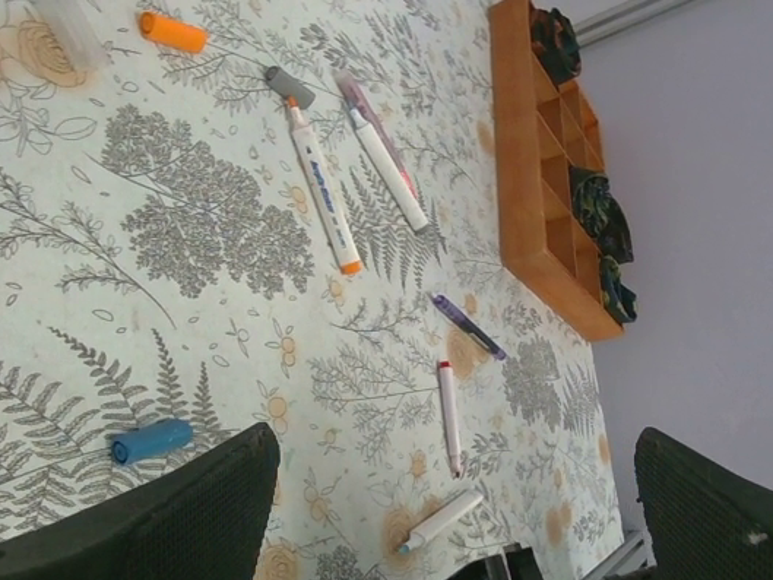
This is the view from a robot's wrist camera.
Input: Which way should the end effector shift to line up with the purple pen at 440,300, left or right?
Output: left
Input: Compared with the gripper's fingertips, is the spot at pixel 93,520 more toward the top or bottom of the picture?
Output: bottom
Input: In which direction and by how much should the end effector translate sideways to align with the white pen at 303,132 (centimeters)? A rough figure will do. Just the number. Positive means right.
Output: -10
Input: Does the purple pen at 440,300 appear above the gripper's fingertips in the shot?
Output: yes
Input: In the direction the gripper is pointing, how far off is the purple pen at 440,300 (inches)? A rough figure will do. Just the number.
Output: 11
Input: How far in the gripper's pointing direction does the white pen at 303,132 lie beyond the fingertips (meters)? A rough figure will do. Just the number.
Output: 0.27
